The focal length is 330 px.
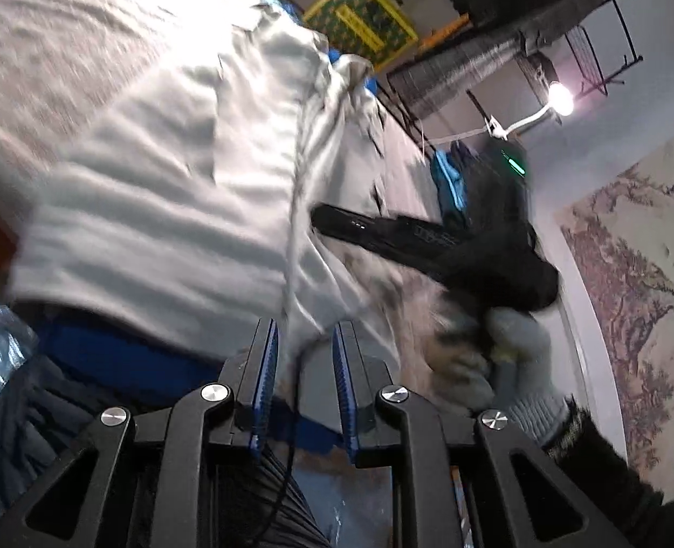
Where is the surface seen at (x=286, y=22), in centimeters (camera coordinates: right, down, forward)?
(-6.1, -33.7, 34.7)

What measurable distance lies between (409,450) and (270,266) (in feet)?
0.441

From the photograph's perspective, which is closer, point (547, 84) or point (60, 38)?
point (60, 38)

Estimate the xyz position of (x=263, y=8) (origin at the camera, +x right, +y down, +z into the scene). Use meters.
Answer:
(-0.093, -0.365, 0.339)

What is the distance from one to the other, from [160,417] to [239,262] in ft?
0.351

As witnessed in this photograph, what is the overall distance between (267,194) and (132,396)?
148 mm

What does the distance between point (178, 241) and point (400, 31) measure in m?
1.153

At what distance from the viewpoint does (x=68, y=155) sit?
0.393ft

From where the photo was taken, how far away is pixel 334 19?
875mm

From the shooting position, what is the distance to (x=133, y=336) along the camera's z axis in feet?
0.391

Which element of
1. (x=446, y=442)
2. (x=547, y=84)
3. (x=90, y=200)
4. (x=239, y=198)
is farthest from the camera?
(x=547, y=84)

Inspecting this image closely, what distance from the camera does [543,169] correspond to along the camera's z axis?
1.447 meters

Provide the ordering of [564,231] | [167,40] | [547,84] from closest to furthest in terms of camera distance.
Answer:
1. [167,40]
2. [547,84]
3. [564,231]

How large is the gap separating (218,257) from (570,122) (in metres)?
2.029

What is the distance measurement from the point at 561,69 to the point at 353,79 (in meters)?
1.359

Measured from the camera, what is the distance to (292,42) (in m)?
0.332

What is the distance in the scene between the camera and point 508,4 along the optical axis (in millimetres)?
640

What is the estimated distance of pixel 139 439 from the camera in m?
0.061

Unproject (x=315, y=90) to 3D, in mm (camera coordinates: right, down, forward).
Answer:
(-21, -210, 337)

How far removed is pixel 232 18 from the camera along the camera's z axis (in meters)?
0.303

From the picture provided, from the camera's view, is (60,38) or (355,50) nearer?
(60,38)

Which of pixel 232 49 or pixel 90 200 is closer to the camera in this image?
pixel 90 200

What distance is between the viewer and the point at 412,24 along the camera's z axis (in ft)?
3.152
